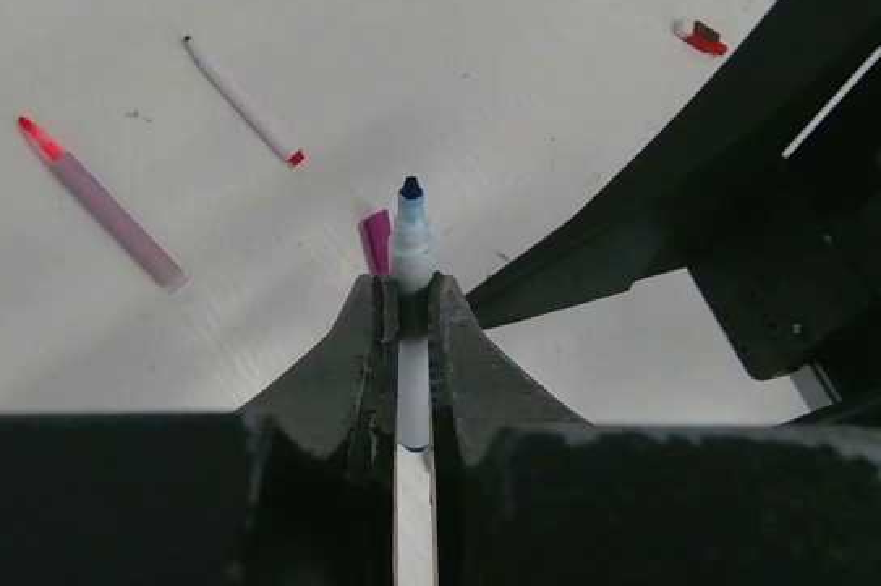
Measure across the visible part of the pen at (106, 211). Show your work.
Actual size ≈ 10.6 cm
Edge pixels: (18, 118), (179, 287)
Size in the image = √((179 − 18)² + (287 − 118)²) = 233 px
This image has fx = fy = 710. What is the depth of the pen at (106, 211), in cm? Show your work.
Depth = focal length × actual size / size in the image = 710 × 10.6 / 233 = 32.3 cm
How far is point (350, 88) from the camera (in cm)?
39.3
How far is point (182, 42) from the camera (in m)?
0.360
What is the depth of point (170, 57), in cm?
35.7
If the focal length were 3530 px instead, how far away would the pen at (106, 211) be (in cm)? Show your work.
Depth = focal length × actual size / size in the image = 3530 × 10.6 / 233 = 160.6 cm
